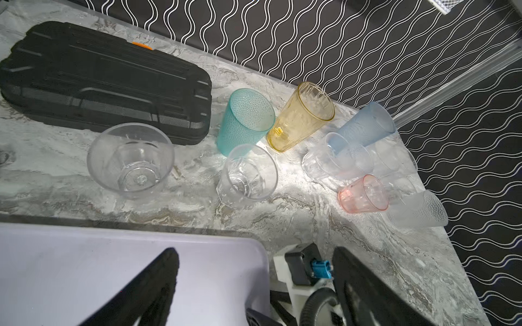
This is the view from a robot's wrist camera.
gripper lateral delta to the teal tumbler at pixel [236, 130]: left: 3.1 centimetres
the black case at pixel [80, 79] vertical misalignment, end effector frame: up: 6.1 centimetres
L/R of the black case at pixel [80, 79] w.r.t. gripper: left
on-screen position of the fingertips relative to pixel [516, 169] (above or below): below
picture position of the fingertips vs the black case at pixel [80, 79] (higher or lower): lower
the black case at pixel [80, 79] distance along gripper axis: 19.4 centimetres
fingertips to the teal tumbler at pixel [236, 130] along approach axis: 19.9 centimetres
